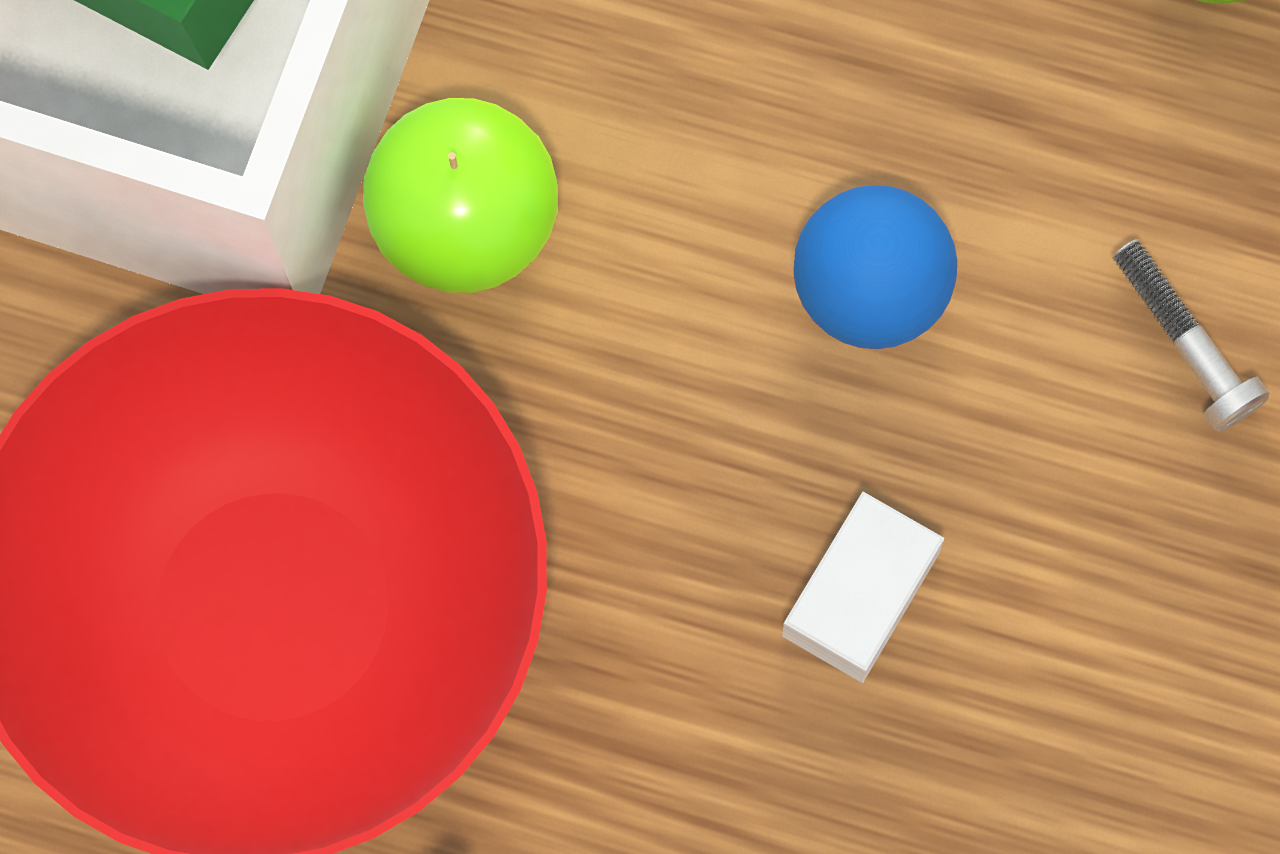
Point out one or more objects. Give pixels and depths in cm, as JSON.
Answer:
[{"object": "bolt", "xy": [1191, 341], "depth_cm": 114.8}, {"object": "bowl", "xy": [260, 575], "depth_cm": 114.6}]

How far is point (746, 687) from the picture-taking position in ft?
3.729

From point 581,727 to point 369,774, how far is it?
76mm

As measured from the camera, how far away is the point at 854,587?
111.9 centimetres

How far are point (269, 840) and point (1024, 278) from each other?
0.331m

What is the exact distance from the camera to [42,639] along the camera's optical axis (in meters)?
1.120

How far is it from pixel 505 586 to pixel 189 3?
22.3 cm

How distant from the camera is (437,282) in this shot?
3.738 feet

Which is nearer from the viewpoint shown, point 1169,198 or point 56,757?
point 56,757

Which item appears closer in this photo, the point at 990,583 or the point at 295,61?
the point at 295,61

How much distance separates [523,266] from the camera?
3.760 feet

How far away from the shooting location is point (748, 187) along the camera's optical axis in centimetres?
118.3

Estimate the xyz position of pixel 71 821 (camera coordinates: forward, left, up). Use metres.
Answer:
(1.129, 0.194, -0.135)

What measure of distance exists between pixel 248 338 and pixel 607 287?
0.131m

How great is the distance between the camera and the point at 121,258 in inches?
45.93

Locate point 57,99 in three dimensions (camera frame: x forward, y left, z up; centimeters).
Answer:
(119.4, 21.0, 11.8)

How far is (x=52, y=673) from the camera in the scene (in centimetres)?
111.7
